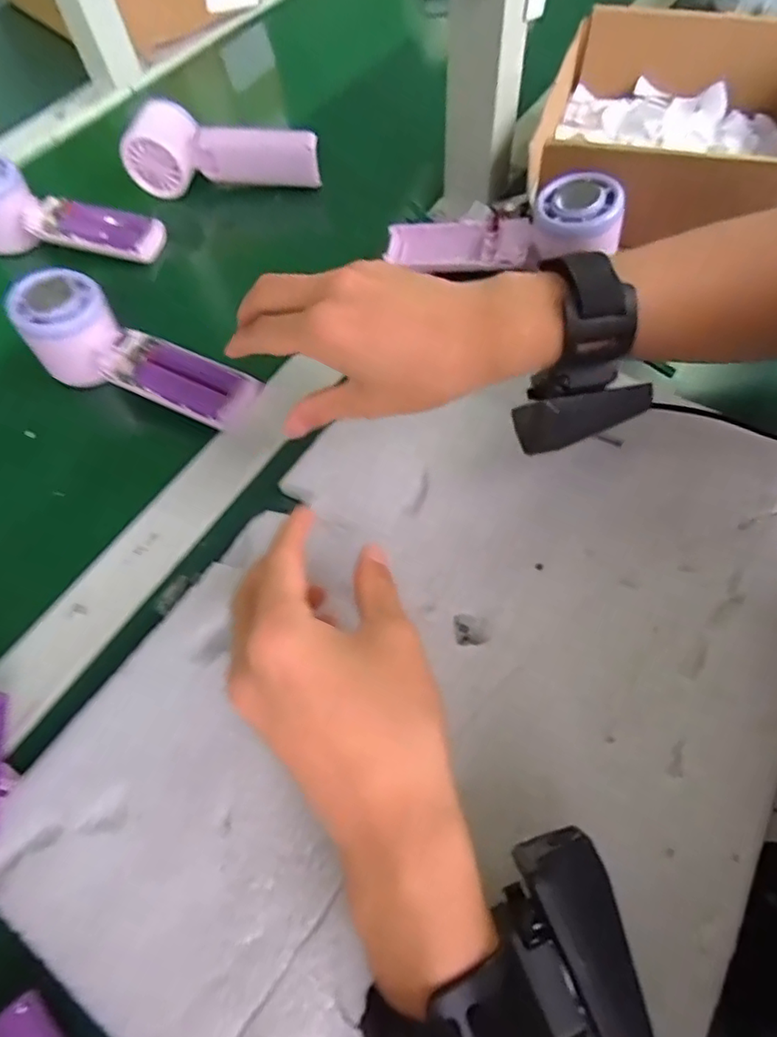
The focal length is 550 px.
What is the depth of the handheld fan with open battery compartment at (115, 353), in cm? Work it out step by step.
Opposite edges: (8, 289), (228, 424)
Physical span ≈ 17.2 cm
Apparent span = √((228 − 8)² + (424 − 289)²) = 258 px
Distance = focal length × physical span ÷ apparent span = 550 × 17.2 ÷ 258 = 36.7 cm
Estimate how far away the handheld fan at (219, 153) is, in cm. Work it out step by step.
Opposite edges: (119, 149), (317, 149)
Physical span ≈ 16.9 cm
Apparent span = 317 − 119 = 198 px
Distance = focal length × physical span ÷ apparent span = 550 × 16.9 ÷ 198 = 46.9 cm
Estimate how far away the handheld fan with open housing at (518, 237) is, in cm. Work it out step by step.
Opposite edges: (384, 252), (624, 207)
Physical span ≈ 17.5 cm
Apparent span = √((624 − 384)² + (252 − 207)²) = 244 px
Distance = focal length × physical span ÷ apparent span = 550 × 17.5 ÷ 244 = 39.4 cm
